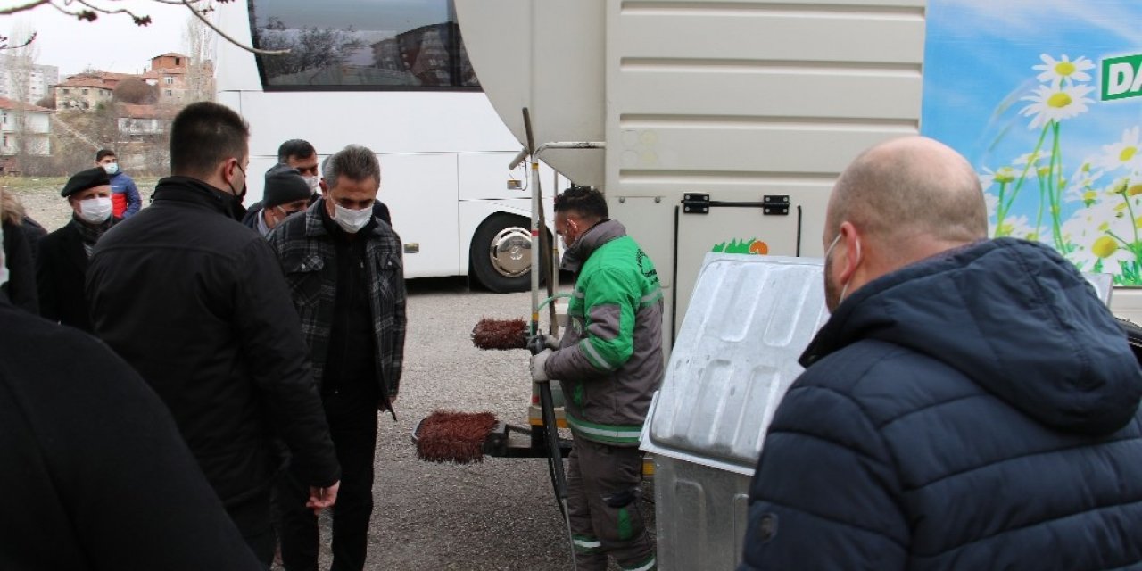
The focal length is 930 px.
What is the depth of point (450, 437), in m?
4.168
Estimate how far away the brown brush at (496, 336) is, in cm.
482.4
